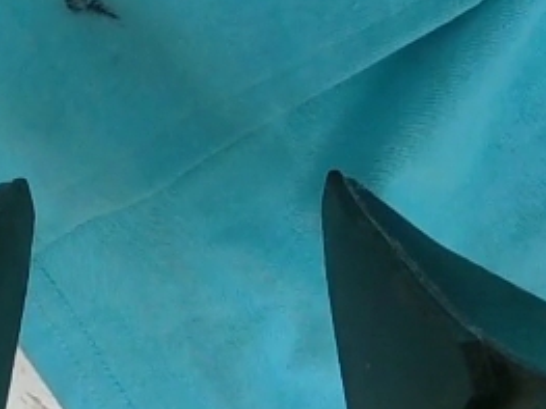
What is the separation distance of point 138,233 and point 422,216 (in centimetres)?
6.1

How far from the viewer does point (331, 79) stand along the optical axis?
15.5 cm

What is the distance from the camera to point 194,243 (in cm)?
18.3

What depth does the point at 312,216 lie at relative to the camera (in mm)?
176

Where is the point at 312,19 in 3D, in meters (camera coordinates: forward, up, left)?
(0.149, 0.034, -0.007)

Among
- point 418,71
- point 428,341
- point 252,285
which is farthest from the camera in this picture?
point 252,285

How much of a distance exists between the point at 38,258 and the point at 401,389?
11.1 cm

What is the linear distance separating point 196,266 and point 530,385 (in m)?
0.13

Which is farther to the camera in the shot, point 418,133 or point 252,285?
point 252,285

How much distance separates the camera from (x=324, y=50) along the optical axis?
152 mm

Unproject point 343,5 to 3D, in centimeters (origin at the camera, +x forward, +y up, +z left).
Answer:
(14.6, 3.6, -1.3)

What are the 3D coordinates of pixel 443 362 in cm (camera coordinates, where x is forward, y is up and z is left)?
(8.7, -1.6, -1.7)

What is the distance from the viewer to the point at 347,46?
0.15m

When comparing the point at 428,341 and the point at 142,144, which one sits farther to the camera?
the point at 142,144

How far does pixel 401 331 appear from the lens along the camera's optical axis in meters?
0.10

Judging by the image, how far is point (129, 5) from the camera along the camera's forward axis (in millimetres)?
151

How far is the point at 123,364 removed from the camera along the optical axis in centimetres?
20.5

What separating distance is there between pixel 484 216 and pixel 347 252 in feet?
0.16

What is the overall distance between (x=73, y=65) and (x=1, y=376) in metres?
0.06

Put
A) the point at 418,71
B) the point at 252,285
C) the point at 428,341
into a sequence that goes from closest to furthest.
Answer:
the point at 428,341 < the point at 418,71 < the point at 252,285

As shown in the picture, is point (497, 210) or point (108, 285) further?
point (108, 285)

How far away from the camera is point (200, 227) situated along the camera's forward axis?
180mm
